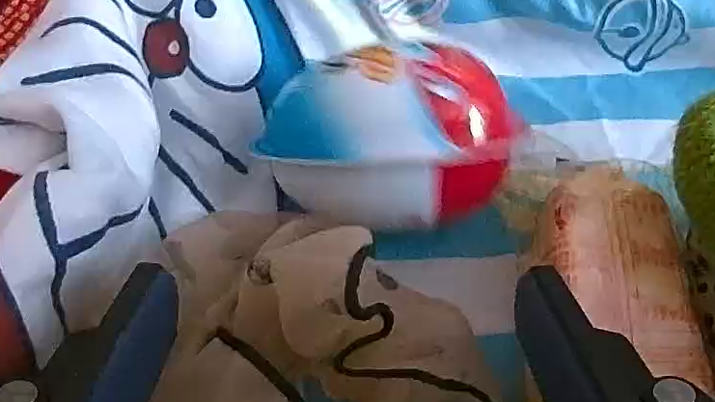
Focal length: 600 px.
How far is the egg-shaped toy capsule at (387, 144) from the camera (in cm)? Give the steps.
True span ≈ 4.4 cm
Endpoints: (387, 43), (387, 227)
Span in the image = 227 − 43 = 184 px
Distance = focal length × true span ÷ span in the image = 600 × 4.4 ÷ 184 = 14.3 cm
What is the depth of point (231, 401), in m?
0.098
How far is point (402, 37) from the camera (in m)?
0.191
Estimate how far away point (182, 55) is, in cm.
16.5
